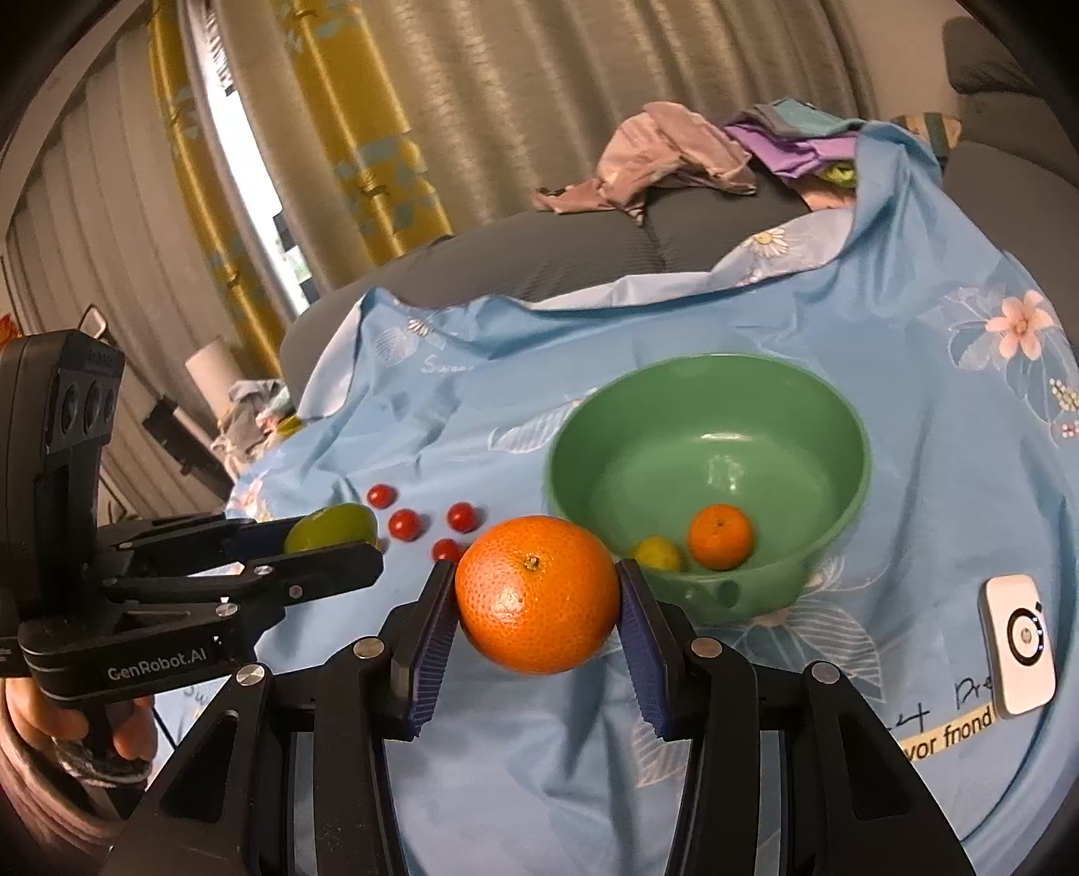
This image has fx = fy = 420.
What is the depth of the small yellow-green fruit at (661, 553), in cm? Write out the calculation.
Actual span: about 3.1 cm
Edges: (631, 551), (682, 555)
Span in pixels = sqrt((682 - 631)^2 + (555 - 551)^2) = 51 px
Depth = focal length * actual span / span in pixels = 420 * 3.1 / 51 = 25.5 cm
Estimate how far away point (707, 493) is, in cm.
29.5
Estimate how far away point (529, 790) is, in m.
0.169
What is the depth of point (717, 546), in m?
0.228
